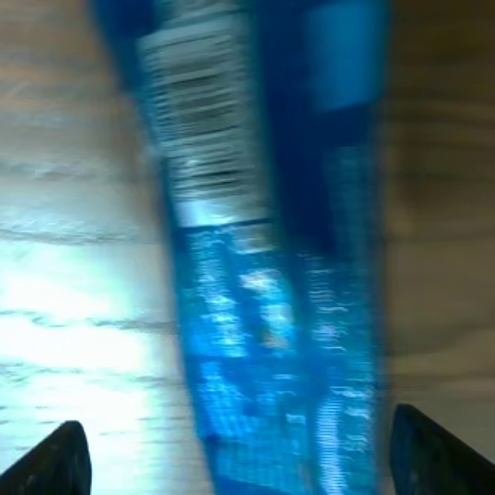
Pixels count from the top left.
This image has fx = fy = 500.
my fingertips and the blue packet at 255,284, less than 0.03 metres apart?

no

